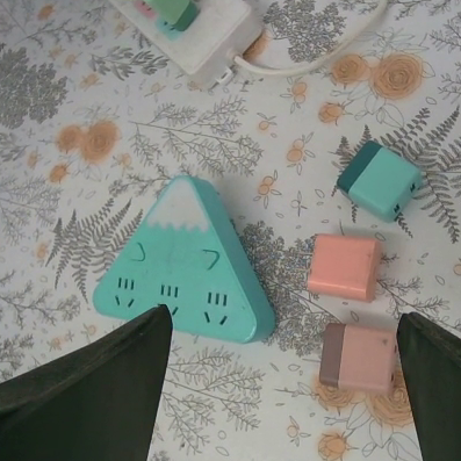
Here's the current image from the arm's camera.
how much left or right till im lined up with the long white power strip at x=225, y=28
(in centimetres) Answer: 5.4 cm left.
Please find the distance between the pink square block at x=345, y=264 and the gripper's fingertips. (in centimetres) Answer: 16.1 cm.
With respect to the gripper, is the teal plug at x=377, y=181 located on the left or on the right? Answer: Right.
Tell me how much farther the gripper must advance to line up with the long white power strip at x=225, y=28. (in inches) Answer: 12.7 in.
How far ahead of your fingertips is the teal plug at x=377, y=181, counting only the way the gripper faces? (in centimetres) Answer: 16.0 cm.
